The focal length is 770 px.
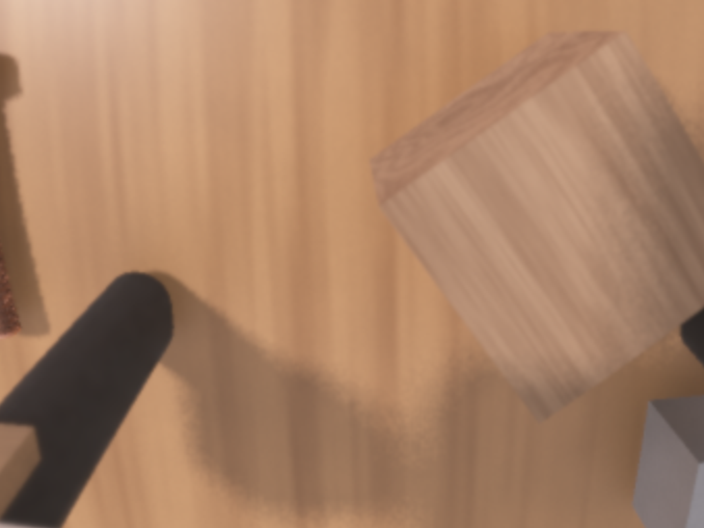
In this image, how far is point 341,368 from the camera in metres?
0.14

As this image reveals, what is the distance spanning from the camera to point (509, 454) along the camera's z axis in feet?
0.49

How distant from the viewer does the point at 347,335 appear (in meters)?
0.14

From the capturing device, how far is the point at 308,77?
129mm

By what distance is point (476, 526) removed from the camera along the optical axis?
15.5 centimetres

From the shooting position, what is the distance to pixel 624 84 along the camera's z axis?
92 millimetres

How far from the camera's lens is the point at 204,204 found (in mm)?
135

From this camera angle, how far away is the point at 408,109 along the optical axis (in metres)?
0.13

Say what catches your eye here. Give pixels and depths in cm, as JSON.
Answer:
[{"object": "block", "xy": [563, 213], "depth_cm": 9.6}]
